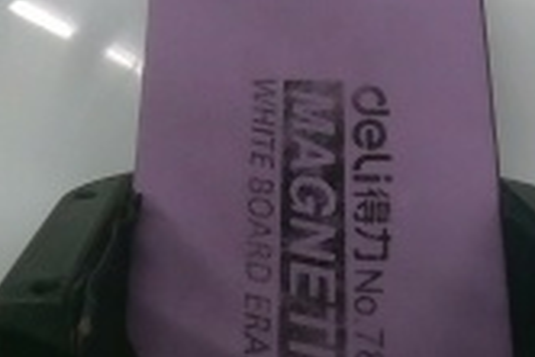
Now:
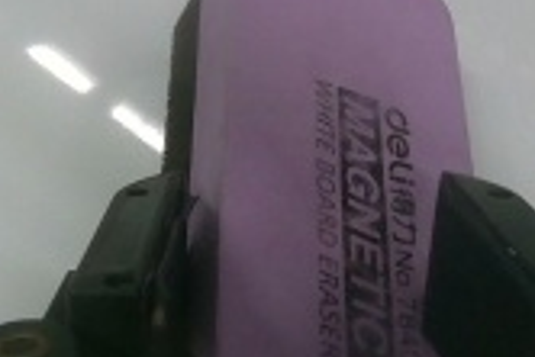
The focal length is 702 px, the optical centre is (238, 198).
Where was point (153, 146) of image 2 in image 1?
hidden
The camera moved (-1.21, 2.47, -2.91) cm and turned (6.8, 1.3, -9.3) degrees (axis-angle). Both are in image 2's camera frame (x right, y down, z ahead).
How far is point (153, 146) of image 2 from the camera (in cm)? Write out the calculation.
Match in image 1: hidden, so can't triangulate
Depth by eye ≈ 15.3 cm
